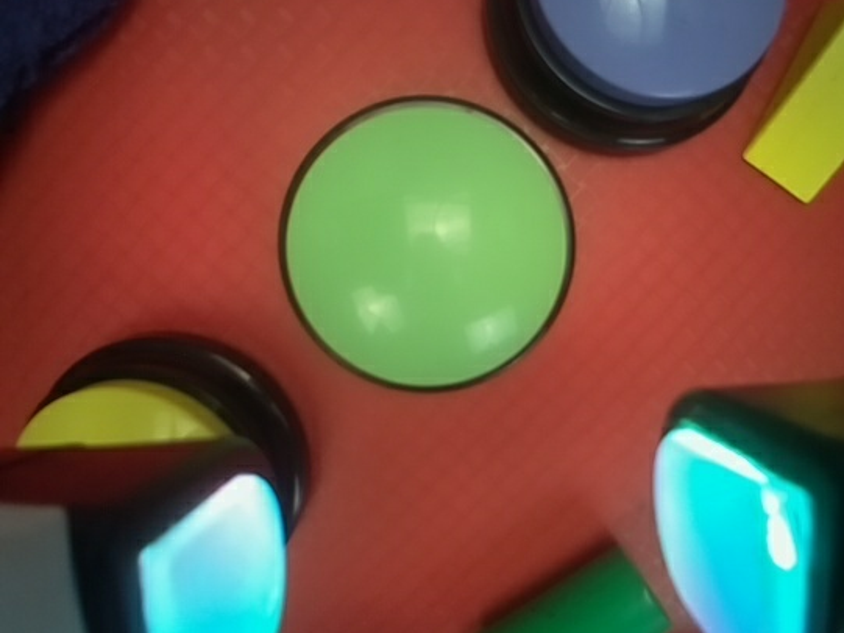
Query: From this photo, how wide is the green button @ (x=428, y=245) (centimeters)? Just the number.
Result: 7.3
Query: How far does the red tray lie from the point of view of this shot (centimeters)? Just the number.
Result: 15.1
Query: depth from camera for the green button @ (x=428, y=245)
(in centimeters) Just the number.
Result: 12.7
